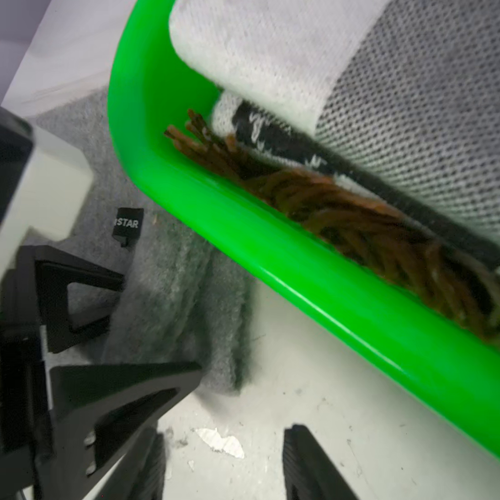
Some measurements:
In the photo, the fabric @ <184, 282> is found to the left of the gripper.
